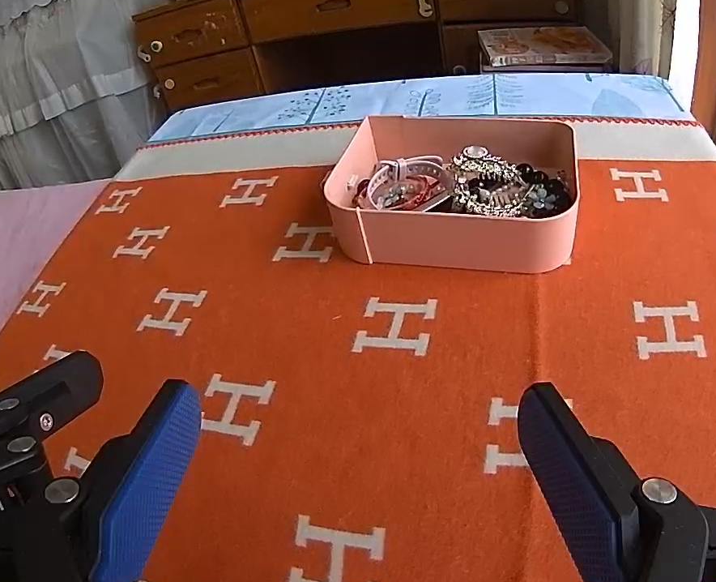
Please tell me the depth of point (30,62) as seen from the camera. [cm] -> 119.3 cm
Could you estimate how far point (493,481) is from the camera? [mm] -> 228 mm
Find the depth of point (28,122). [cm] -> 132.7 cm
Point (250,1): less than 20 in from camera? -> no
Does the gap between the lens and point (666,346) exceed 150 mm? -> yes
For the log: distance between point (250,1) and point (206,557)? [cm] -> 124.3 cm
